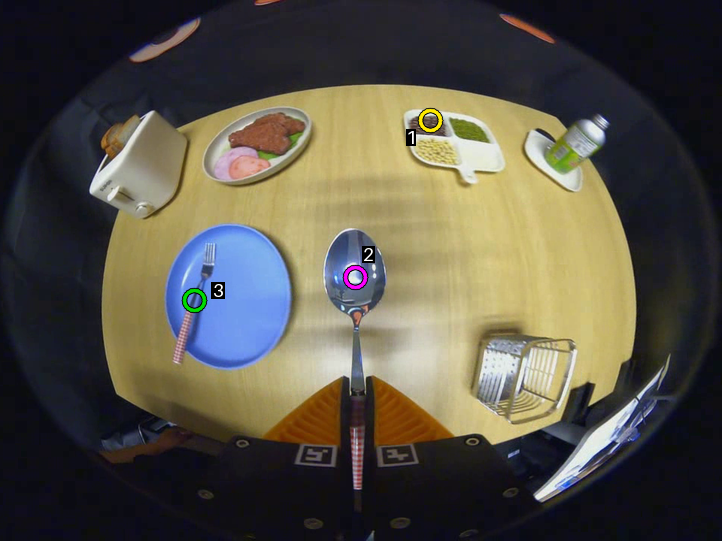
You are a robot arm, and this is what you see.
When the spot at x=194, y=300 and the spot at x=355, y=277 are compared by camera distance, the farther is the spot at x=194, y=300.
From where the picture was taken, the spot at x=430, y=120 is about 33.5 cm away.
